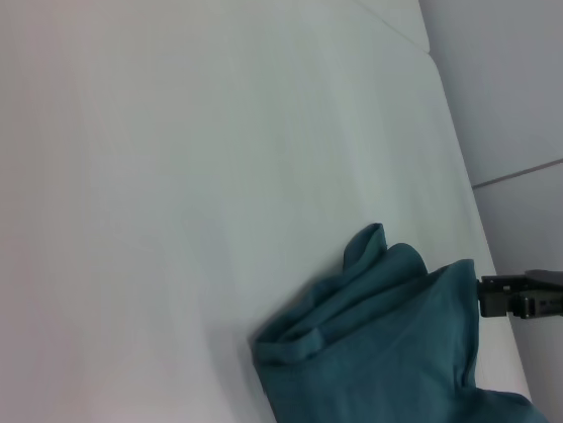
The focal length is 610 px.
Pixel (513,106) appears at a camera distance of 86.3 cm.
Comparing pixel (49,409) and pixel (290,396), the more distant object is pixel (290,396).
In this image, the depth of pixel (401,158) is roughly 67.4 cm.
